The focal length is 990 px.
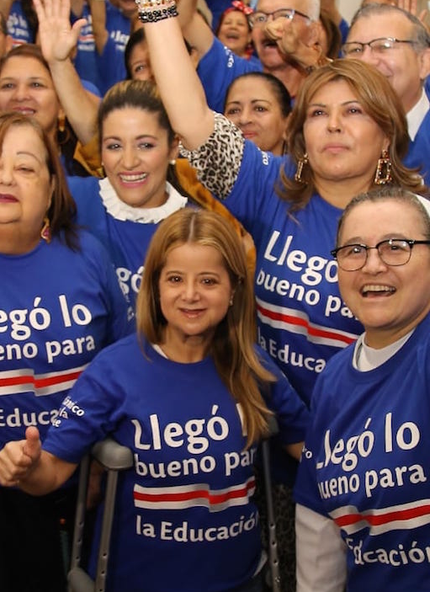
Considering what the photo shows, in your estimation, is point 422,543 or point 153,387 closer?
point 422,543

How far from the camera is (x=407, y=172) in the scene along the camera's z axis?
8.10 feet

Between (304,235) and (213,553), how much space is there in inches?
31.7

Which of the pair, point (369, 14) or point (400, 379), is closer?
point (400, 379)

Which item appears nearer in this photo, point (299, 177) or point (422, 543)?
point (422, 543)

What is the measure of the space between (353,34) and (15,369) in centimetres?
146

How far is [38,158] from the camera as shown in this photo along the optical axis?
254cm

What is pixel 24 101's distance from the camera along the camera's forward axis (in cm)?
343

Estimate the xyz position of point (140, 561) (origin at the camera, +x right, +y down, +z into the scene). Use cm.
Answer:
(-18, 62, 232)

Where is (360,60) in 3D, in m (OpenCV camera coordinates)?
(0.40, -0.65, 2.74)

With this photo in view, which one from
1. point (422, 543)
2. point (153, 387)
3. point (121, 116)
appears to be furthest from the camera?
point (121, 116)

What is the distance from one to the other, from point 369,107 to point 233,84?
105 centimetres

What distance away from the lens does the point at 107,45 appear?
5.36 metres

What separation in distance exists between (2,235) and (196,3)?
1154 mm

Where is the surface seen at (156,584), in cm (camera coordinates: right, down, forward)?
(-14, 68, 232)

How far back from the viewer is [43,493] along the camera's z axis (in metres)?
2.22

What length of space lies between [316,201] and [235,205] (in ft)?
0.69

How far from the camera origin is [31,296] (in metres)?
2.48

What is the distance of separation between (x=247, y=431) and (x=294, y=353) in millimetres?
302

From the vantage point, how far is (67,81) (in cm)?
323

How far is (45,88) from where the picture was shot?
345cm

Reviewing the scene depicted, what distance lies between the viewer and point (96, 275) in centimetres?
259

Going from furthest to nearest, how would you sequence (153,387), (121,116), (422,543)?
(121,116)
(153,387)
(422,543)
